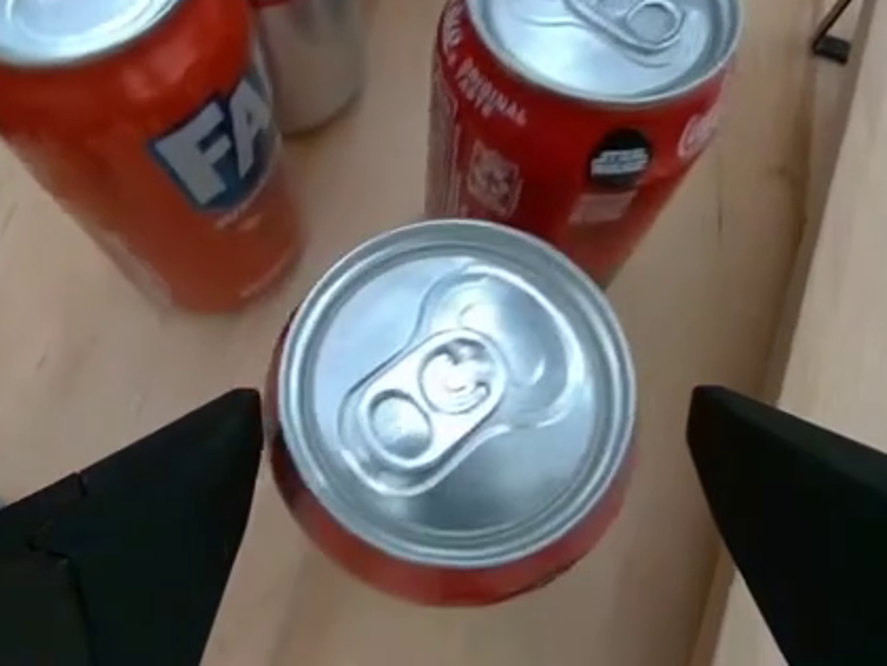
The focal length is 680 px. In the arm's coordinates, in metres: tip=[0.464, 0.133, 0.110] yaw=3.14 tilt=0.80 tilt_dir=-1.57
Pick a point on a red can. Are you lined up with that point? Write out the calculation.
Red can: pixel (450, 400)
Going straight down, the gripper lands at: (485, 410)
Offset right in the image ≈ -0.006 m
Offset up in the image ≈ -0.001 m
Image right, in the arm's axes = (cos(yaw), sin(yaw)) = (cos(3.14), sin(3.14)) = (-1.000, 0.002)
Image up, in the arm's axes = (-sin(yaw), cos(yaw)) = (-0.002, -1.000)
Move = offset right × image right + offset up × image up = -0.006 × (-1.000, 0.002) + (-0.001) × (-0.002, -1.000) = (0.006, 0.001) m
Target = tip + move = (0.464, 0.133) + (0.006, 0.001) = (0.470, 0.134) m
Distance to move = √(0.006² + 0.001²) = 0.006 m
Lined up (within 0.02 m)? 0.006 < 0.02, so yes
